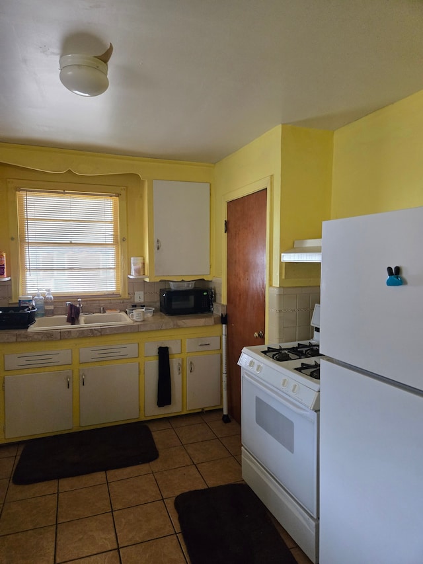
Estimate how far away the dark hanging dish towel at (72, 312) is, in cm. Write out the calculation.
Opposite edges: (73, 304), (71, 325)
Real span: about 18.8 cm
Span in pixels = sqrt((73 - 71)^2 + (325 - 304)^2) = 21 px
Focal length: about 370 px
Depth = focal length * real span / span in pixels = 370 * 18.8 / 21 = 331.2 cm
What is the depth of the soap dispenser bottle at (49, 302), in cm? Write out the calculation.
Opposite edges: (48, 289), (49, 316)
Real span: about 24.9 cm
Span in pixels = sqrt((49 - 48)^2 + (316 - 289)^2) = 27 px
Depth = focal length * real span / span in pixels = 370 * 24.9 / 27 = 341.2 cm
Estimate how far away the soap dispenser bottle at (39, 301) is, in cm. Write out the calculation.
Opposite edges: (38, 289), (39, 316)
Real span: about 24.8 cm
Span in pixels = sqrt((39 - 38)^2 + (316 - 289)^2) = 27 px
Depth = focal length * real span / span in pixels = 370 * 24.8 / 27 = 339.9 cm
